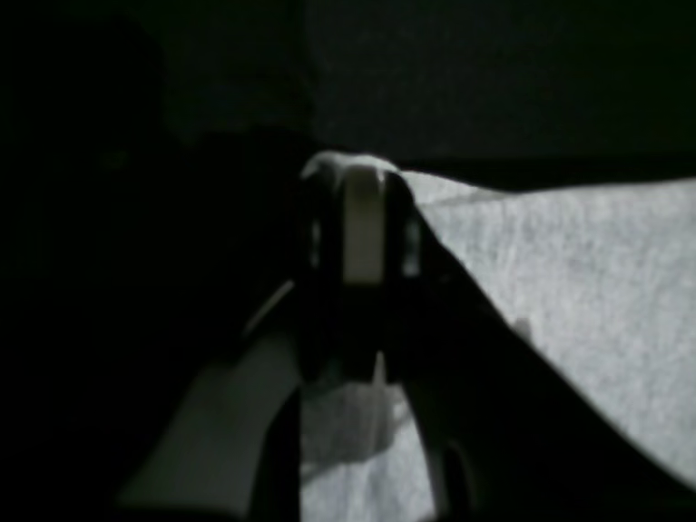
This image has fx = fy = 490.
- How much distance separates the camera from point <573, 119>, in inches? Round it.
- Approximately 7 inches.
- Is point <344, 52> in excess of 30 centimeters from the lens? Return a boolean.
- False
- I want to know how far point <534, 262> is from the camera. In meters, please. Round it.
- Roughly 0.16 meters from the viewpoint.
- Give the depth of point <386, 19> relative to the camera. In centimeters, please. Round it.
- That's 17 centimeters.
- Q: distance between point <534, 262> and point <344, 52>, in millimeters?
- Roughly 96 millimeters.
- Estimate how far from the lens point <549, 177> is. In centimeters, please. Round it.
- The camera is 17 centimeters from point <549, 177>.
